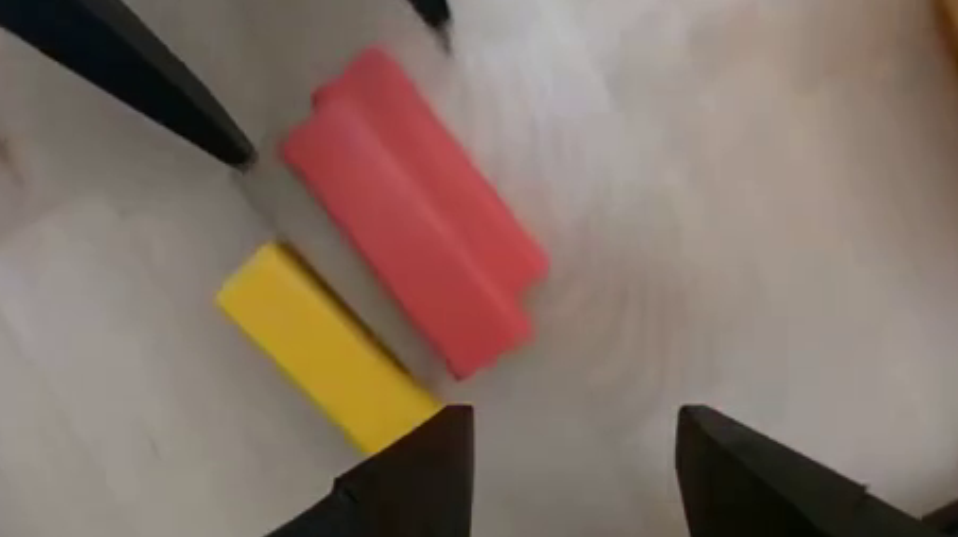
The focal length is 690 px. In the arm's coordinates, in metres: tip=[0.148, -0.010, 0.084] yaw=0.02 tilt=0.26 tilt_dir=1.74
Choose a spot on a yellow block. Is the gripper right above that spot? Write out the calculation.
Yellow block: pixel (275, 300)
Where the gripper would land: (567, 346)
Error right in the picture ≈ -0.077 m
Error up in the picture ≈ 0.015 m
Picture right, in the arm's axes = (cos(yaw), sin(yaw)) = (cos(0.02), sin(0.02)) = (1.000, 0.020)
Picture up, in the arm's axes = (-sin(yaw), cos(yaw)) = (-0.020, 1.000)
Move = error right × picture right + error up × picture up = -0.077 × (1.000, 0.020) + 0.015 × (-0.020, 1.000) = (-0.077, 0.013) m
New position = tip + move = (0.148, -0.010) + (-0.077, 0.013) = (0.071, 0.003) m
Length of the move = √((-0.077)² + 0.013²) = 0.078 m
Lined up (within 0.02 m)? 0.078 ≥ 0.02, so no
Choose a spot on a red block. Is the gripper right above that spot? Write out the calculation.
Red block: pixel (374, 156)
Where the gripper would land: (567, 346)
Error right in the picture ≈ -0.048 m
Error up in the picture ≈ 0.051 m
Picture right, in the arm's axes = (cos(yaw), sin(yaw)) = (cos(0.02), sin(0.02)) = (1.000, 0.020)
Picture up, in the arm's axes = (-sin(yaw), cos(yaw)) = (-0.020, 1.000)
Move = error right × picture right + error up × picture up = -0.048 × (1.000, 0.020) + 0.051 × (-0.020, 1.000) = (-0.049, 0.050) m
New position = tip + move = (0.148, -0.010) + (-0.049, 0.050) = (0.099, 0.040) m
Length of the move = √((-0.049)² + 0.050²) = 0.070 m
Lined up (within 0.02 m)? 0.070 ≥ 0.02, so no
